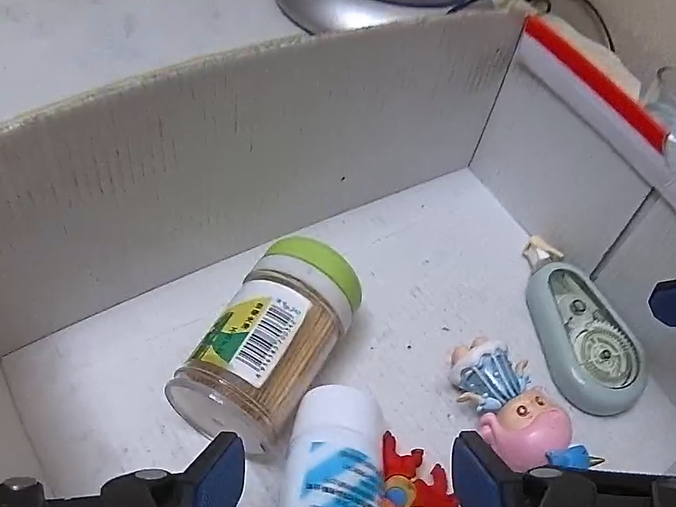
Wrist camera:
The way the small figurine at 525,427 must go, vertically in the frame, to land at the white cardboard box at 69,247 is up.
The green-lidded jar, compared to the white cardboard box at 69,247, appears on the right side in the image.
In this photo, the way the white cardboard box at 69,247 must go, left or right, to reach the small figurine is right.
Looking at the image, the white cardboard box at 69,247 is positioned relative to the green-lidded jar in this vertical direction: up.
